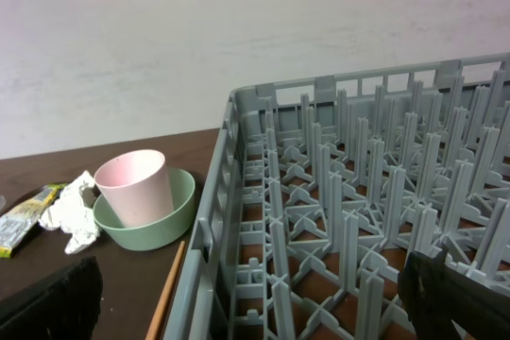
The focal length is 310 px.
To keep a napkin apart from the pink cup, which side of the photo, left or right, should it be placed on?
Right
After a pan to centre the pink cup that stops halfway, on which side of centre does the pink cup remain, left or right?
Left
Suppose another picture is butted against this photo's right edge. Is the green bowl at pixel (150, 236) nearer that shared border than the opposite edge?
No
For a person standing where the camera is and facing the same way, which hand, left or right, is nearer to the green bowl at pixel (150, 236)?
Left
